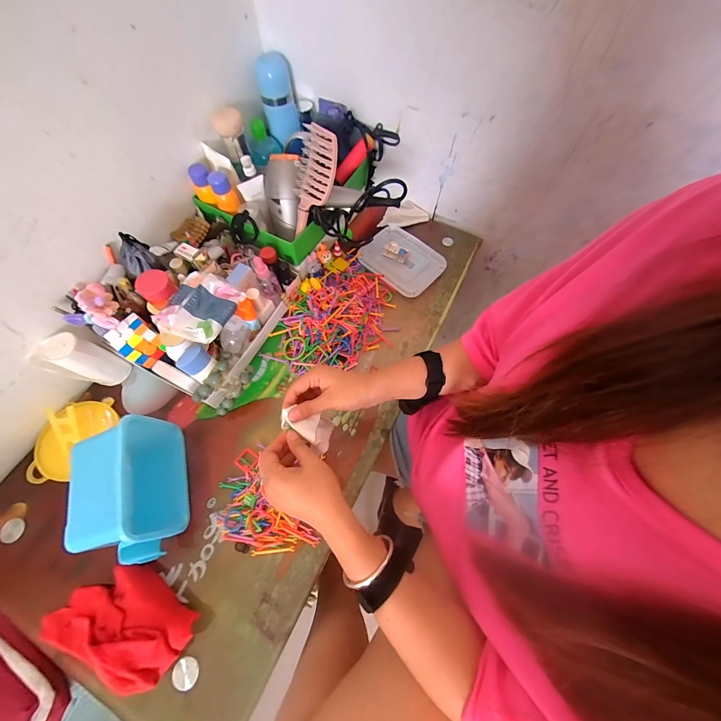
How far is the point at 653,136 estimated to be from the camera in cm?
43.9

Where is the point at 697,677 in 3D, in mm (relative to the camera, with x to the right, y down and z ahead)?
(148, 140, 138)

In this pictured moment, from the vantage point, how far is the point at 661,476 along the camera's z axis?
0.623ft

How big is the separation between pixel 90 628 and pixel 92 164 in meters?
0.631

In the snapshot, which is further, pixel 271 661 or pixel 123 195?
pixel 123 195

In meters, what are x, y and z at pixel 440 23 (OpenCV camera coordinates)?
(0.107, -0.452, 0.419)

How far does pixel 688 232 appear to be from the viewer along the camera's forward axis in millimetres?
180

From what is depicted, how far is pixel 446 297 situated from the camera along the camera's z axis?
25.42 inches

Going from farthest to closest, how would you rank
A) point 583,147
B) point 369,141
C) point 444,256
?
point 444,256
point 369,141
point 583,147

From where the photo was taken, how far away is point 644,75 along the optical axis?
39.6 centimetres

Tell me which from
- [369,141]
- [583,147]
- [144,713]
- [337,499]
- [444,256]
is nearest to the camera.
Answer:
[337,499]

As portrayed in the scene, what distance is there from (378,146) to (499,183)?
0.247m

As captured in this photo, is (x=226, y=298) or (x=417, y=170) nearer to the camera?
(x=226, y=298)

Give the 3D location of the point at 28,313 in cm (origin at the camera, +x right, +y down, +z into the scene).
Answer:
(-48.1, -6.8, 45.4)

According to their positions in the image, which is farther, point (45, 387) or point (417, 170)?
point (417, 170)

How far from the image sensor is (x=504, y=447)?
0.314m

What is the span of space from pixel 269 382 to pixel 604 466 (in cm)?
50.2

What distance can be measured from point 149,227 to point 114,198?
7.3 centimetres

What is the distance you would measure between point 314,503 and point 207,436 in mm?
305

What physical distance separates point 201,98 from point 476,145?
488 mm

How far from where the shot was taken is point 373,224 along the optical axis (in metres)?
0.732

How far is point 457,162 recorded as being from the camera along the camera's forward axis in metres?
0.602

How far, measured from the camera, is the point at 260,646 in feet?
1.422
